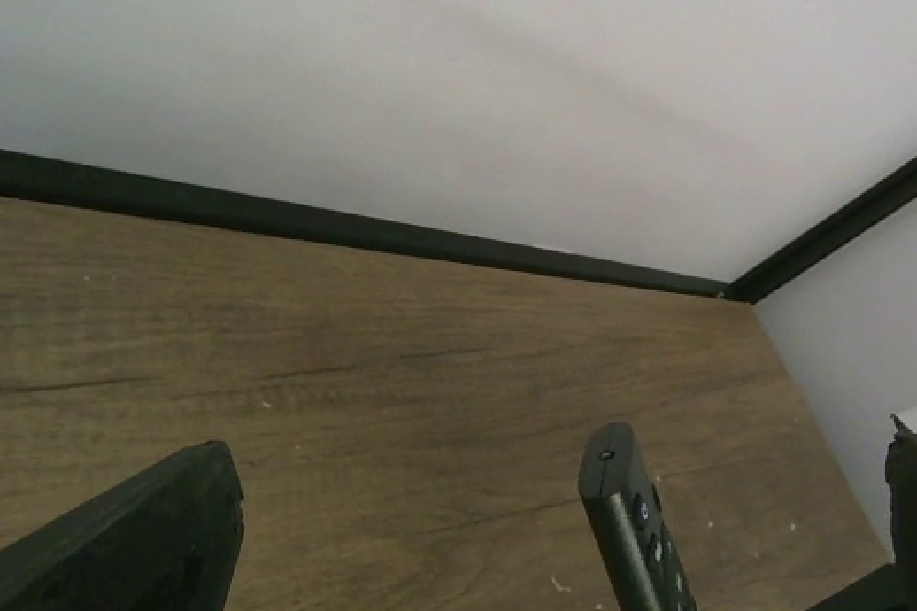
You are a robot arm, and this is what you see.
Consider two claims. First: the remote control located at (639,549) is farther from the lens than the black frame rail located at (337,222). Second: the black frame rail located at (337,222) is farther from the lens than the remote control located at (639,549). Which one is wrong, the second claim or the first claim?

the first claim

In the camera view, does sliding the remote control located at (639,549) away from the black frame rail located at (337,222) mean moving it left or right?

right

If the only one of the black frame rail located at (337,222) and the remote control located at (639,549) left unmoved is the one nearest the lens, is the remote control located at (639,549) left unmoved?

yes

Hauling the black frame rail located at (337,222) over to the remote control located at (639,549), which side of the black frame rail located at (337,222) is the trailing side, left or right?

left

